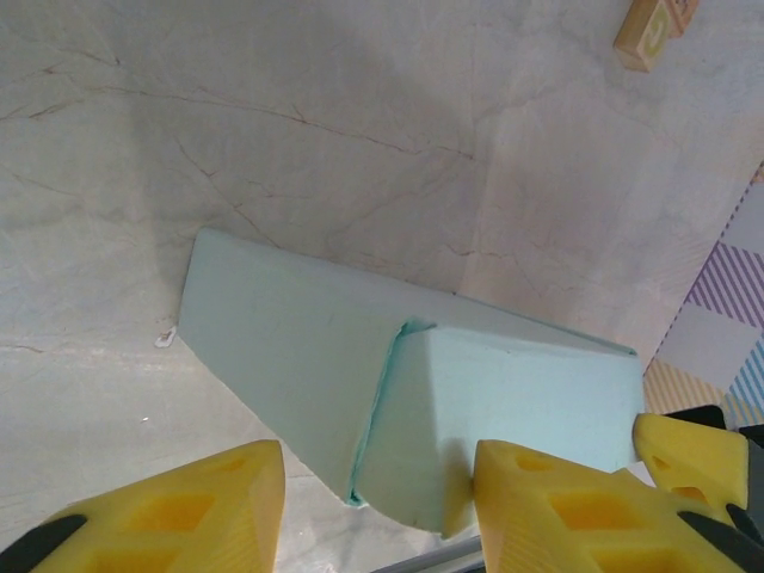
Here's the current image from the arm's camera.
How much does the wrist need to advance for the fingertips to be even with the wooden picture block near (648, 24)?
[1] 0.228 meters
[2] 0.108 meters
1

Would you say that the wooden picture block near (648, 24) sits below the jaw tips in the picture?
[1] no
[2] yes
1

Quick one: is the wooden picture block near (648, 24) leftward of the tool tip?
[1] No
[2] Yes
1

